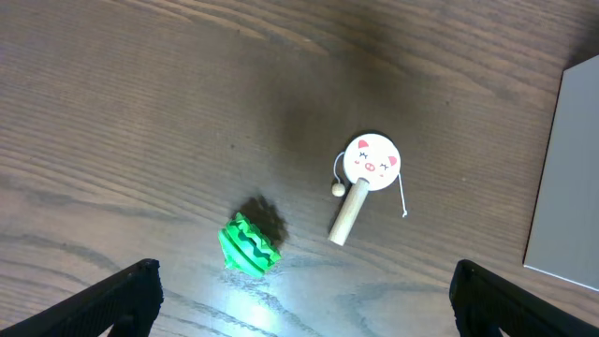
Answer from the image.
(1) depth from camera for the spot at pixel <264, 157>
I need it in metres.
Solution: It's 0.279 metres away.
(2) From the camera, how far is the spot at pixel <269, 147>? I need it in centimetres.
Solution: The spot at pixel <269, 147> sits about 28.0 centimetres away.
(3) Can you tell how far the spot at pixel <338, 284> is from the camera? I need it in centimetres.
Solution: 27.0 centimetres.
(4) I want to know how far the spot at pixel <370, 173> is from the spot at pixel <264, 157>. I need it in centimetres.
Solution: 9.6 centimetres or so.
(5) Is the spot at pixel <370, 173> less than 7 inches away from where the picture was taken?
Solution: No
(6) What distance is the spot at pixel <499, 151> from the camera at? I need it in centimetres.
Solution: It's roughly 27.9 centimetres from the lens.
